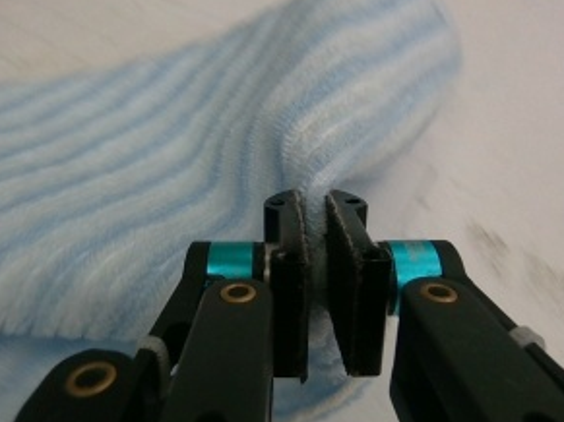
extra depth of point (76, 140) over point (45, 361) (cm): 6
distance between point (24, 215) and the ribbed fabric @ (99, 173) (cm): 3
the ribbed fabric @ (99, 173) z-depth (cm): 17
far object point (218, 150) vs point (404, 264): point (218, 150)
distant one of point (24, 215), point (101, 401): point (24, 215)
camera-to-point (181, 217) distance (cm): 16
3D dist point (76, 140) to point (181, 217) (cm): 7
point (218, 150)–point (101, 401) distance (cm): 14
